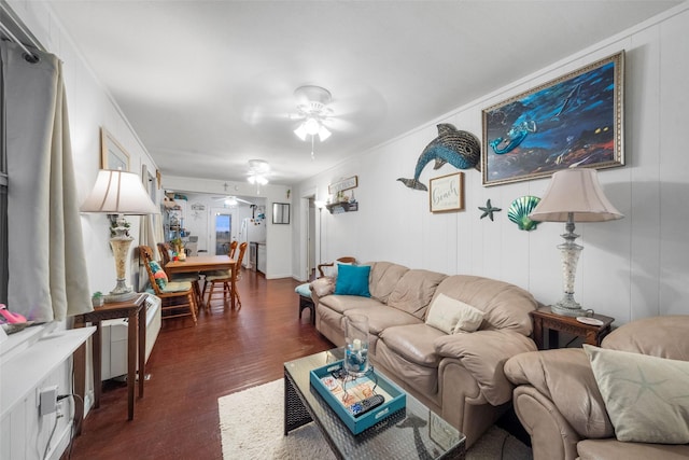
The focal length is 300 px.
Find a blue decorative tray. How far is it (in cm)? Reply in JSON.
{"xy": [356, 394], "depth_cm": 124.8}
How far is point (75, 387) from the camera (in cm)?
150.1
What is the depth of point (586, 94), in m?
1.568
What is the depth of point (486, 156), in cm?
202.6
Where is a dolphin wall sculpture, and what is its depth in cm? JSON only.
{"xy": [447, 153], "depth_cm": 229.0}
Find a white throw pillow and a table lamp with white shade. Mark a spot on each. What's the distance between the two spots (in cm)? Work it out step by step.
White throw pillow: pixel (453, 316), depth: about 178.3 cm
Table lamp with white shade: pixel (571, 210), depth: about 135.7 cm
Difference in the image plane: about 69.7 cm
Depth difference = 178.3 - 135.7 = 42.6 cm
Straight-line distance = sqrt(difference in the image plane^2 + depth difference^2) = sqrt(69.7^2 + 42.6^2) = 81.7 cm
